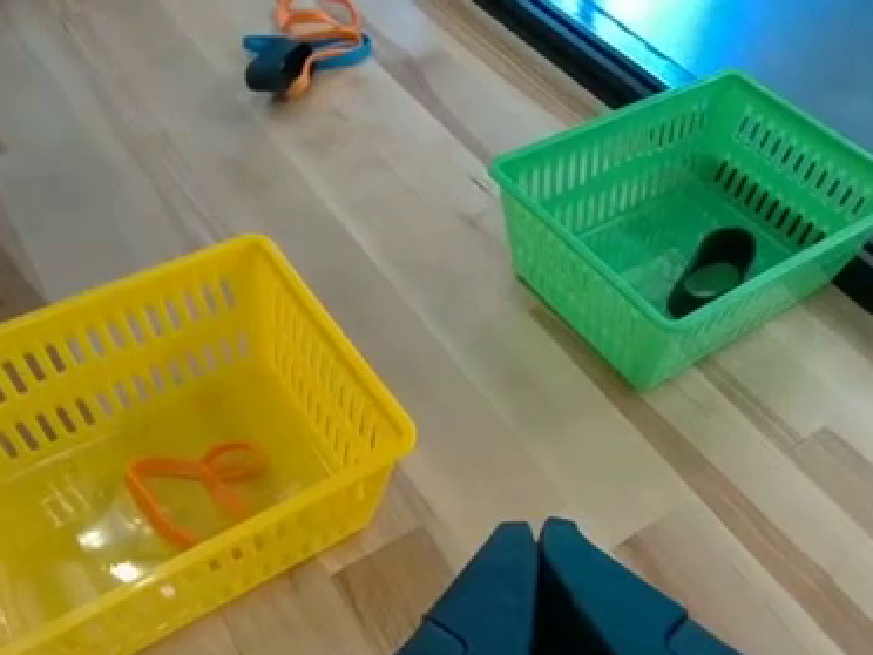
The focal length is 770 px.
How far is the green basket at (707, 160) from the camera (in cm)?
35.1
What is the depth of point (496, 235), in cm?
37.2
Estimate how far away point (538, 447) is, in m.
0.301
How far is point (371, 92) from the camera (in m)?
0.439
